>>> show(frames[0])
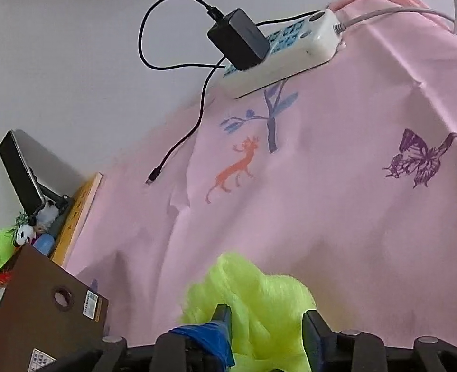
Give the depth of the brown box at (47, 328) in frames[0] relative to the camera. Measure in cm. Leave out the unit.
26.9

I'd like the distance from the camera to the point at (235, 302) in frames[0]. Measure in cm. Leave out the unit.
13.4

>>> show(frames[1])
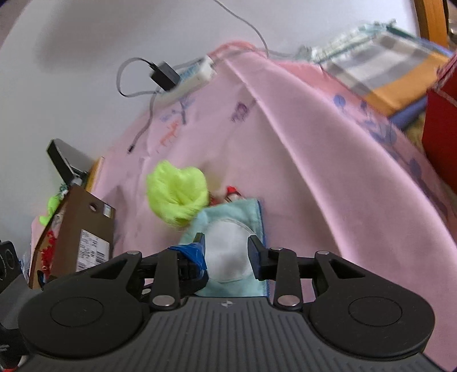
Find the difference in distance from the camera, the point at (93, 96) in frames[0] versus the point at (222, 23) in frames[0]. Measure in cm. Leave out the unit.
19.2

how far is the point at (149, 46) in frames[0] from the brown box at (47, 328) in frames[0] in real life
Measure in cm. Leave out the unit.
42.3

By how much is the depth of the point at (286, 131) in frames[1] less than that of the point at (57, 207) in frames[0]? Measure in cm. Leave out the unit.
43.6

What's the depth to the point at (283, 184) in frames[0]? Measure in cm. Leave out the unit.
27.2

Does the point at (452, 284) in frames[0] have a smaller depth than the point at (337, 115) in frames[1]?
yes

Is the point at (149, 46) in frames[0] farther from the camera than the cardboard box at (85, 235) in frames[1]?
yes

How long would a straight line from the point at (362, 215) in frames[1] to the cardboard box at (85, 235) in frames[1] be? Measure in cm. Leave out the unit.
39.0

